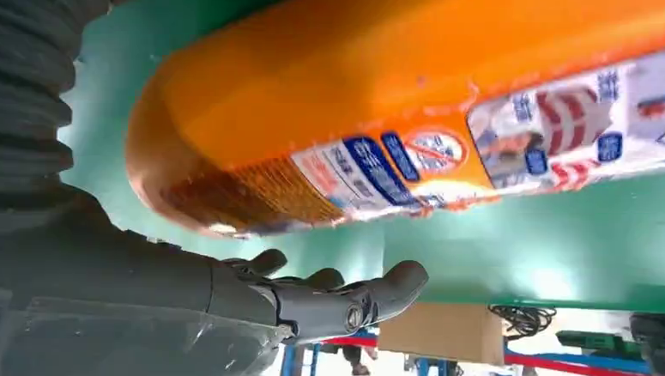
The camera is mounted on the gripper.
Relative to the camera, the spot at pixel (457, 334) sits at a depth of 717 mm.
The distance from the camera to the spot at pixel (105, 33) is 155 mm.
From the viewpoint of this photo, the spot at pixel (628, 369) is 1761 mm away.
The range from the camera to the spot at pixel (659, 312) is 605 mm.
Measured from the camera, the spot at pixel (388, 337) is 784 mm away.
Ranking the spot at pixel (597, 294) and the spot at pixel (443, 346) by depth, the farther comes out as the spot at pixel (443, 346).
